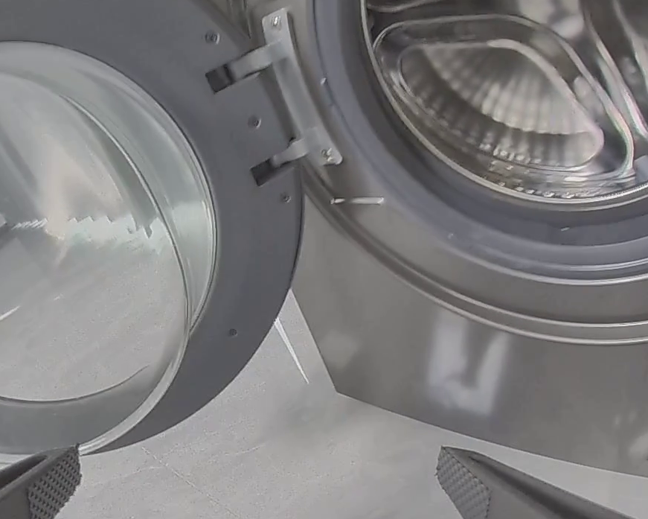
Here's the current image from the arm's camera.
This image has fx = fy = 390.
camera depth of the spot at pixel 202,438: 62 cm.
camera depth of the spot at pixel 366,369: 49 cm.
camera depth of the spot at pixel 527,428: 40 cm.
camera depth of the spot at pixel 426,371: 42 cm.
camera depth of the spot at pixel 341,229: 33 cm.
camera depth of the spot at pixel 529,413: 38 cm.
